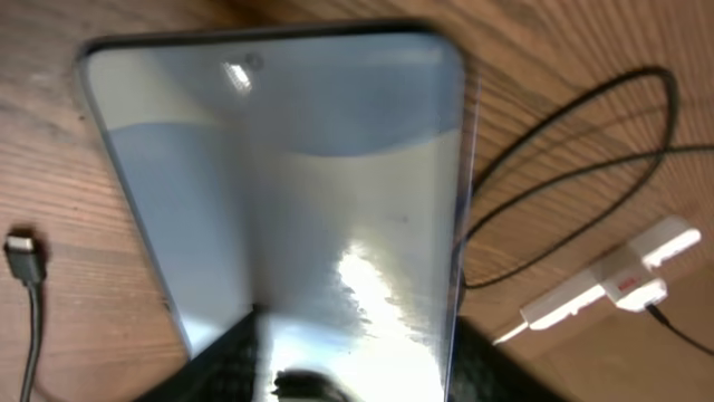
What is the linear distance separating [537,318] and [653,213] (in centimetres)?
18.0

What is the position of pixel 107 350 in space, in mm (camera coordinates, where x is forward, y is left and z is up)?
(233, 163, -96)

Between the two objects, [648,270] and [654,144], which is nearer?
[654,144]

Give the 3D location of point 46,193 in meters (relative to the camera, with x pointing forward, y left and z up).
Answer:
(0.137, 0.119, 0.003)

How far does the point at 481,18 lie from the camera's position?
0.139 meters

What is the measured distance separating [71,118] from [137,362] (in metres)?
0.210

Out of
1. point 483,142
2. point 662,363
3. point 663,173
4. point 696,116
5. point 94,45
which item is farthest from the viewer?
point 662,363

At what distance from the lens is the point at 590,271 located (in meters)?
0.423

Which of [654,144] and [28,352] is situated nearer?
[28,352]

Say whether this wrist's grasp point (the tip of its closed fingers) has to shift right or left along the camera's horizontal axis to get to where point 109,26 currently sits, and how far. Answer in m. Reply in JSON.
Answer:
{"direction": "left", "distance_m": 0.071}

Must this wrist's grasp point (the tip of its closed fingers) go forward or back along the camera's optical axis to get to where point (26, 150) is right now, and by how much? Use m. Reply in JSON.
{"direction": "forward", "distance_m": 0.027}

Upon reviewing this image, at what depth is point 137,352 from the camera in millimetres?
248

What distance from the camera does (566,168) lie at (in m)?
0.242

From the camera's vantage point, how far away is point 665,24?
17.3 cm

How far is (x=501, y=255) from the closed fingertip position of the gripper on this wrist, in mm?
258

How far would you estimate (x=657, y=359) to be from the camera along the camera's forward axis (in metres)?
0.670

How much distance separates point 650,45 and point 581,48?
0.045m

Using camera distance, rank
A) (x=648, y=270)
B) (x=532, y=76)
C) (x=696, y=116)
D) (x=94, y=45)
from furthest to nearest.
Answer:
(x=648, y=270)
(x=696, y=116)
(x=532, y=76)
(x=94, y=45)

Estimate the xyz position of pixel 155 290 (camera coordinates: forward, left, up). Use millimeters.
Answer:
(203, 114, -50)

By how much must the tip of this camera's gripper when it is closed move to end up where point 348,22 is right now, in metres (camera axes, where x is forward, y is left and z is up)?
(0.030, 0.002, 0.095)

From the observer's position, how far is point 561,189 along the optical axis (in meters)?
0.264

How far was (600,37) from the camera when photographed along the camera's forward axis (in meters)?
0.166

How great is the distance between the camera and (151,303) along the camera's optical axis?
21.0 cm

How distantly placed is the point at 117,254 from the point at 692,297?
0.882 m

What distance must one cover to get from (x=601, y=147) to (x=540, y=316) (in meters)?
0.290

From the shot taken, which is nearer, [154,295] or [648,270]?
[154,295]

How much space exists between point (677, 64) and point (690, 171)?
0.171m
